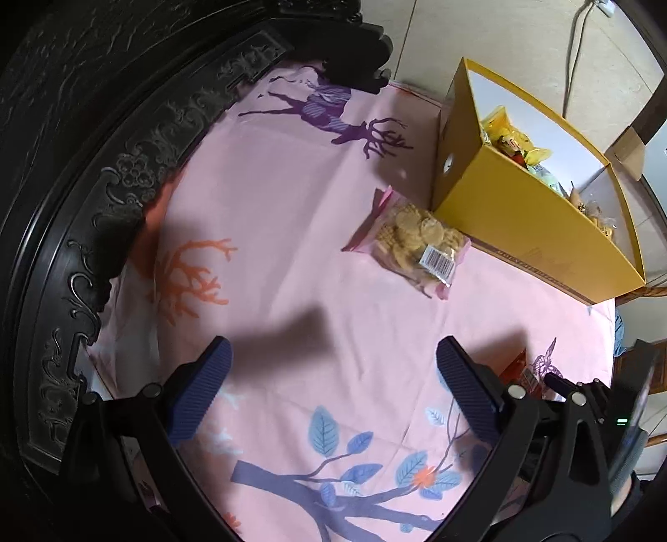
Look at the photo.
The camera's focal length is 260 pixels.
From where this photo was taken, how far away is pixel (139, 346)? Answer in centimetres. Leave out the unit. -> 18.4
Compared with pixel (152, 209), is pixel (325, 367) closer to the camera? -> Yes.
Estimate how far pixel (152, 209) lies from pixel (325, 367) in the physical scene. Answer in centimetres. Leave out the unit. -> 24.8
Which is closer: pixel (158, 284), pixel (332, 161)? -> pixel (158, 284)
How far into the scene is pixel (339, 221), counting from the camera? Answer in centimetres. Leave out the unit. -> 24.7
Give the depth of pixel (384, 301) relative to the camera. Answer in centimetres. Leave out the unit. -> 22.3
